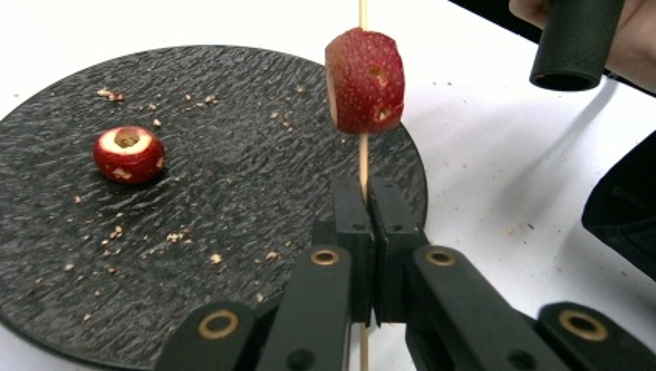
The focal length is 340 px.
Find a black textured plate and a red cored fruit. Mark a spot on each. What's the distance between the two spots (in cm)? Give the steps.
Black textured plate: at (107, 243), depth: about 13.7 cm
Red cored fruit: at (129, 149), depth: about 15.3 cm
Offset in the image plane: about 4.0 cm
Depth offset = 15.3 - 13.7 = 1.6 cm
Total distance = sqrt(offset in the image plane^2 + depth offset^2) = sqrt(4.0^2 + 1.6^2) = 4.3 cm
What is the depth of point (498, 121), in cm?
27.1
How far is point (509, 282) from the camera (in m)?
0.17
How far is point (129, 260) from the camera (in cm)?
13.4
